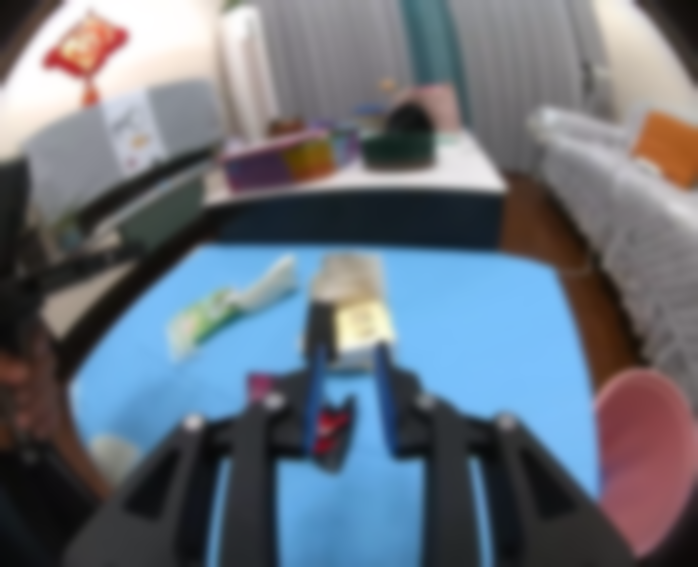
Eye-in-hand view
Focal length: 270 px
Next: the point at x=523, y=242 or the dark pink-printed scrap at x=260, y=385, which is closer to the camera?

dark pink-printed scrap at x=260, y=385

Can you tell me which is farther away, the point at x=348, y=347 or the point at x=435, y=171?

point at x=435, y=171

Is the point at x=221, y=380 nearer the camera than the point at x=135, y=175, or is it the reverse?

point at x=221, y=380

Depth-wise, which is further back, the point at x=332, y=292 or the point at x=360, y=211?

point at x=360, y=211

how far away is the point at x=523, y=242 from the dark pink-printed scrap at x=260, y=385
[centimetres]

113.5

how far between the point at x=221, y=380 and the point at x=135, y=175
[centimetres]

143.3

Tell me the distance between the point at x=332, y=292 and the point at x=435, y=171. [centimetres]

28.1

